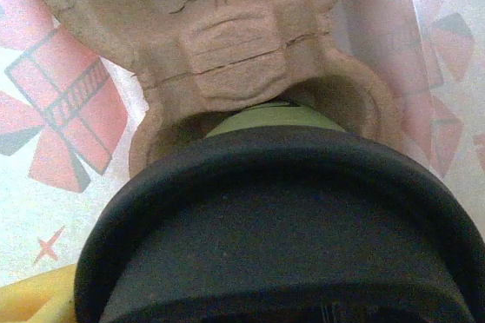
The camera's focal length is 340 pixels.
Please say distance from gripper finger tip until the brown moulded-pulp cup carrier at pixel x=234, y=44. (in centimetres) Roughly is fine. Answer in JSON.
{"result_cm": 8}

